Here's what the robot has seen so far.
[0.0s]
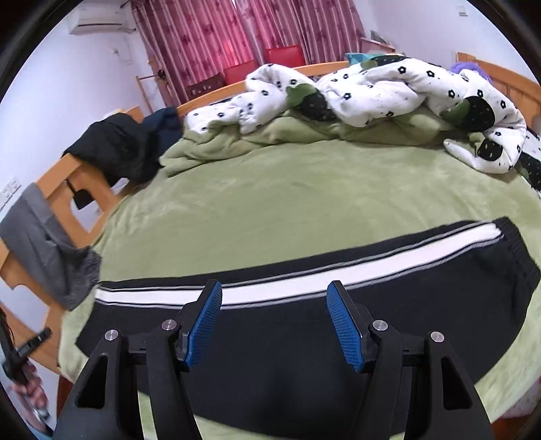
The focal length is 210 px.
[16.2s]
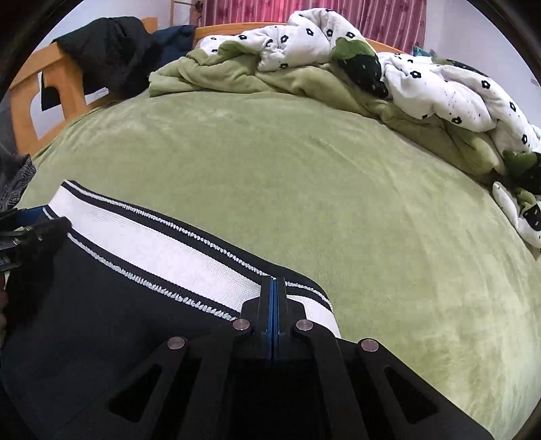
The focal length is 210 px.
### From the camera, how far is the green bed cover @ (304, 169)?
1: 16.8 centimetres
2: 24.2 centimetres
2

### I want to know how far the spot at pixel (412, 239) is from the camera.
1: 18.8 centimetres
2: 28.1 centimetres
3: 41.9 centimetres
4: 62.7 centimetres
1

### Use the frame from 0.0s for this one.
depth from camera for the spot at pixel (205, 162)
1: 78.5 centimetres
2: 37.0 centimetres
1

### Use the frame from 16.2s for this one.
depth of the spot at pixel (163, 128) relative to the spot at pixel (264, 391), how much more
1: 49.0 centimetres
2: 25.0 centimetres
2

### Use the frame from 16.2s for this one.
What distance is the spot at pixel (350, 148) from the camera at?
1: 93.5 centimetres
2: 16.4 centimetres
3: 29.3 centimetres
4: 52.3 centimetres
3

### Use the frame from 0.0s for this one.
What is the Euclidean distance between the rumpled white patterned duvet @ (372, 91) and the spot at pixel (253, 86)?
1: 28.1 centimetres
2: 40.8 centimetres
2

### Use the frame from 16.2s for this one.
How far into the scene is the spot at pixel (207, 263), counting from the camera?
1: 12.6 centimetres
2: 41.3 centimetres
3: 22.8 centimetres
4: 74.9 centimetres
1

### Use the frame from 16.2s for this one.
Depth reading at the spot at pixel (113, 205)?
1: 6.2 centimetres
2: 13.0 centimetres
2

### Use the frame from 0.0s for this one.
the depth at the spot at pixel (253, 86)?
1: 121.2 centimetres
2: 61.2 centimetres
2

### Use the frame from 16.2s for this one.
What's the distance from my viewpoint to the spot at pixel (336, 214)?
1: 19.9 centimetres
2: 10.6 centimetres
1

